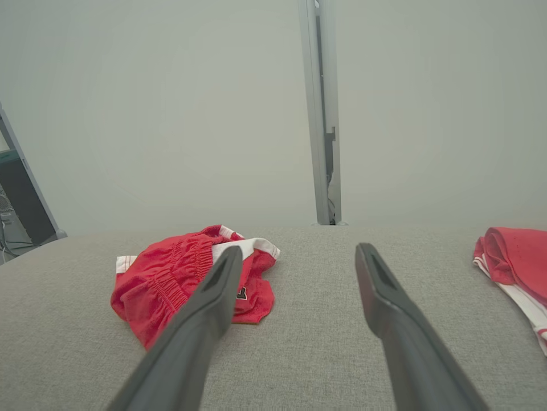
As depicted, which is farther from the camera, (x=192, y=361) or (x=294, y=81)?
(x=294, y=81)

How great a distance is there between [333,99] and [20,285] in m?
0.683

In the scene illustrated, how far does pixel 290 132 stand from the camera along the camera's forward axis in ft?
2.376

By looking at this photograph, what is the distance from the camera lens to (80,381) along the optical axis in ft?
0.796

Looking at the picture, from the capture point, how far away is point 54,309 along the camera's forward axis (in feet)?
1.131

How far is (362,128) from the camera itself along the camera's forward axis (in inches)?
26.69

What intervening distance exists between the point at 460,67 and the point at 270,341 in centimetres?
66.2

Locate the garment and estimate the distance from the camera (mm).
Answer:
[176, 279], 257 mm

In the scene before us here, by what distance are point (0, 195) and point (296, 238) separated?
70.81 inches

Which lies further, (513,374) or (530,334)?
(530,334)

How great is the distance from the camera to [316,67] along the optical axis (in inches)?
26.16

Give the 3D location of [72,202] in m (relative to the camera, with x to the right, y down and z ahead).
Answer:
(-0.685, -0.009, 1.000)

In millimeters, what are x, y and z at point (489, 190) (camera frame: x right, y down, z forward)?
(519, -38, 639)

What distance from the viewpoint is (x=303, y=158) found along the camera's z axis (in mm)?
741

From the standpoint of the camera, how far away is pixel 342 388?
0.642ft

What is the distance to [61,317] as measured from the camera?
32.7cm

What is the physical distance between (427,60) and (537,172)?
1.191 feet

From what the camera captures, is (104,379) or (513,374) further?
(104,379)
